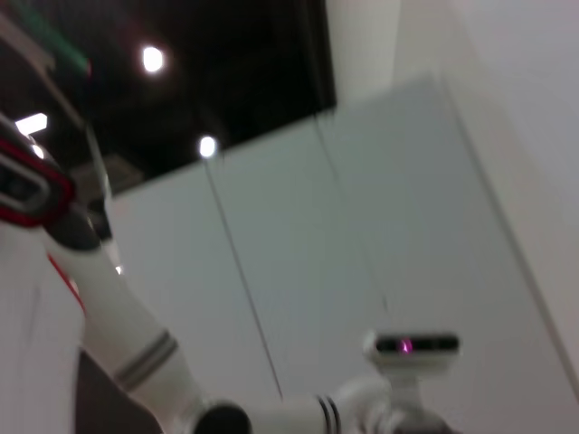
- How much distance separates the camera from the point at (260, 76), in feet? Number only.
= 15.4
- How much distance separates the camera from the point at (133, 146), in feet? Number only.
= 15.5
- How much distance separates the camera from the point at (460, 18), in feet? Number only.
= 3.8
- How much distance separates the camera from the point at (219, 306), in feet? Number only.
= 4.2
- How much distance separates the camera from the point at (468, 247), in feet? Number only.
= 4.0
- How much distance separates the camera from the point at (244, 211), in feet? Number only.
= 4.4
